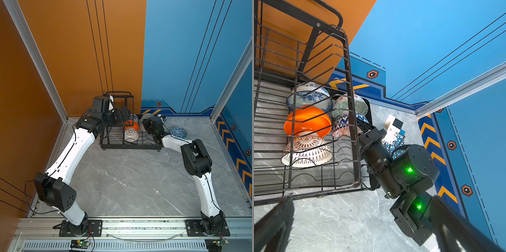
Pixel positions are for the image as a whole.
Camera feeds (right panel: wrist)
Input: What depth does the camera see the blue-and-white floral bowl at (309, 97) at? Give it in inches.
Output: 14.0 inches
Input: the depth at the plain orange bowl at (307, 127)? Give it in inches.
Output: 13.8 inches
Input: How big is the gap between the gripper tips and the pale green patterned bowl at (359, 107)? Give it in inches.
Output: 14.0 inches
Input: Would lining up on the plain orange bowl at (307, 127) mean heading right?
Output: no
